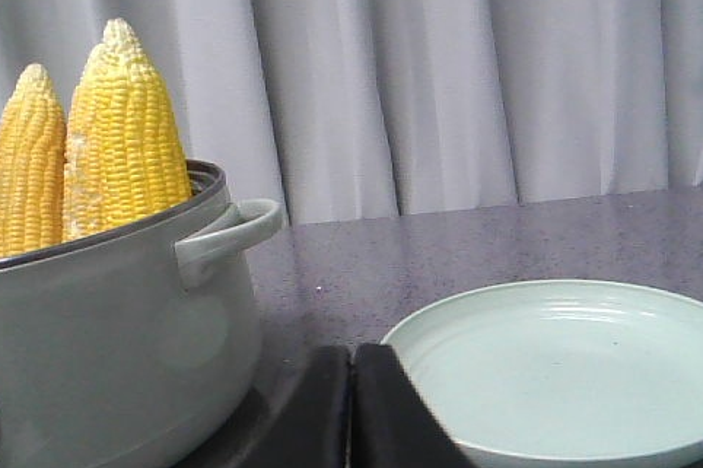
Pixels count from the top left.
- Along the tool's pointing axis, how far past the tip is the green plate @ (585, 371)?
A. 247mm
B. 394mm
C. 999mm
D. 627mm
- A.
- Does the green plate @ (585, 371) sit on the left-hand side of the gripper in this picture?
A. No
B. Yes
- A.
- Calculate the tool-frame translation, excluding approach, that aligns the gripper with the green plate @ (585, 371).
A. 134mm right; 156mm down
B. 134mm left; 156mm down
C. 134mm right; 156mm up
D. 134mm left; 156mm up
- A.
